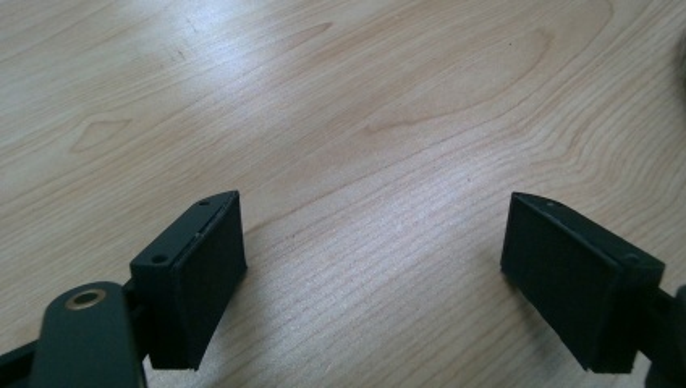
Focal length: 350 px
please estimate depth for the point at column 230, row 97
Reply in plain English. -> Close to 13.4 cm.
Does the point at column 267, row 131 appear closer to the camera than the point at column 508, row 306 in this picture? -> No.
For this image, determine the depth of the point at column 361, row 125. Reply in plain English. -> Approximately 12.7 cm.
Under 6 cm from the camera, the point at column 338, row 295? -> No.
What distance is the point at column 326, row 83 from the camera at? Reply in plain English. -> Close to 13.8 cm.
What's the distance to the point at column 33, row 319 from the camera position? Reply in plain English. -> Its depth is about 9.5 cm.
Say how far the point at column 230, row 97 is from the point at column 326, row 83. Reply in plain English. -> roughly 3.7 cm
